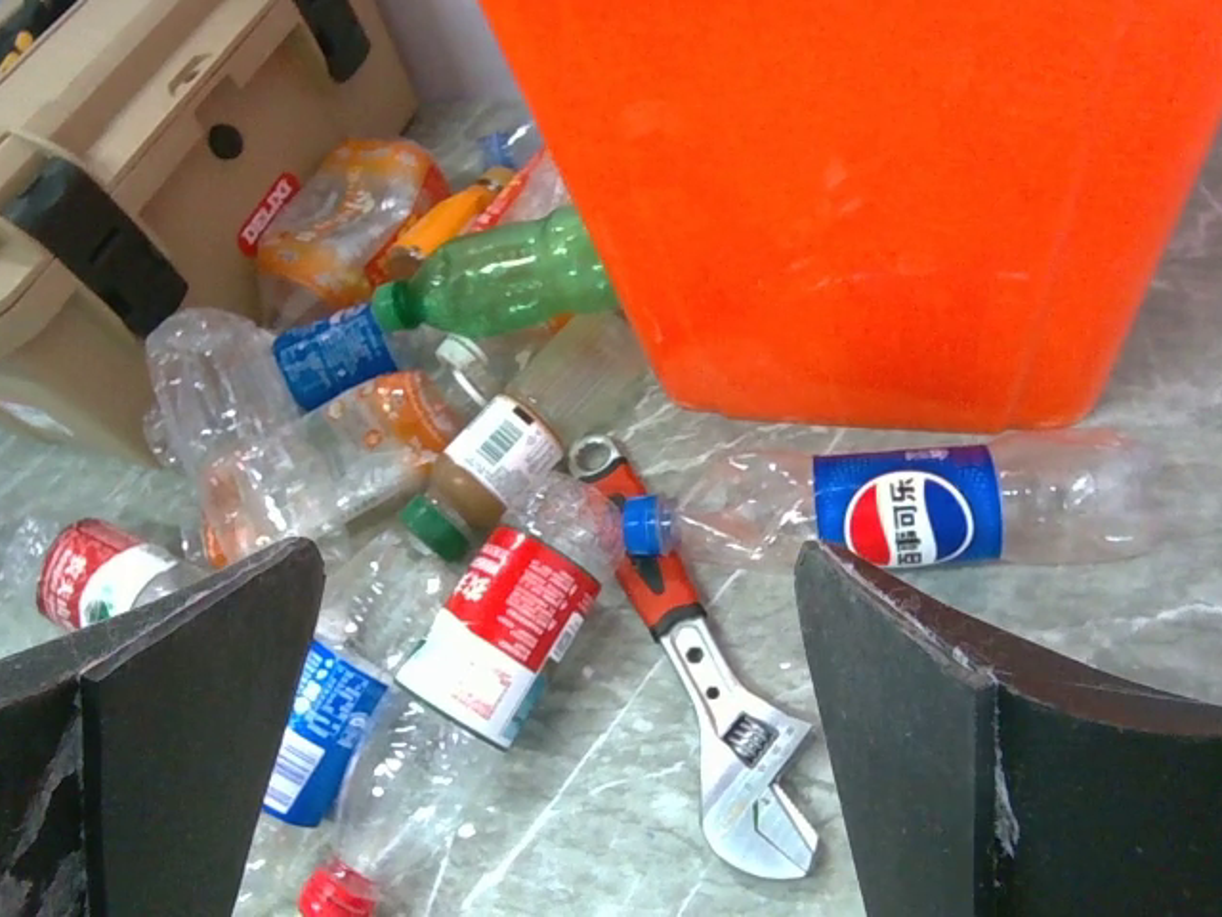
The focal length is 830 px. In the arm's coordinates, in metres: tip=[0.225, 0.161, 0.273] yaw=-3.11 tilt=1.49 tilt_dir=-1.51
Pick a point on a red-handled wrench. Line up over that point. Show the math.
Red-handled wrench: pixel (711, 669)
Where the gripper would land: (765, 829)
Gap right in the image ≈ -0.019 m
Gap up in the image ≈ 0.072 m
Image right, in the arm's axes = (cos(yaw), sin(yaw)) = (cos(-3.11), sin(-3.11)) = (-1.000, -0.032)
Image up, in the arm's axes = (-sin(yaw), cos(yaw)) = (0.032, -1.000)
Move = gap right × image right + gap up × image up = -0.019 × (-1.000, -0.032) + 0.072 × (0.032, -1.000) = (0.021, -0.071) m
Goal = tip + move = (0.225, 0.161) + (0.021, -0.071) = (0.246, 0.090) m
Length of the move = √(0.021² + (-0.071)²) = 0.074 m
Lined up before the move (within 0.02 m)? 0.074 ≥ 0.02, so no
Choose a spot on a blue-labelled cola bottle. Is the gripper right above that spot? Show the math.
Blue-labelled cola bottle: pixel (911, 507)
Where the gripper would land: (765, 829)
Gap right in the image ≈ 0.083 m
Gap up in the image ≈ 0.117 m
Image right, in the arm's axes = (cos(yaw), sin(yaw)) = (cos(-3.11), sin(-3.11)) = (-1.000, -0.032)
Image up, in the arm's axes = (-sin(yaw), cos(yaw)) = (0.032, -1.000)
Move = gap right × image right + gap up × image up = 0.083 × (-1.000, -0.032) + 0.117 × (0.032, -1.000) = (-0.079, -0.120) m
Goal = tip + move = (0.225, 0.161) + (-0.079, -0.120) = (0.146, 0.041) m
Length of the move = √((-0.079)² + (-0.120)²) = 0.144 m
Lined up (within 0.02 m)? 0.144 ≥ 0.02, so no
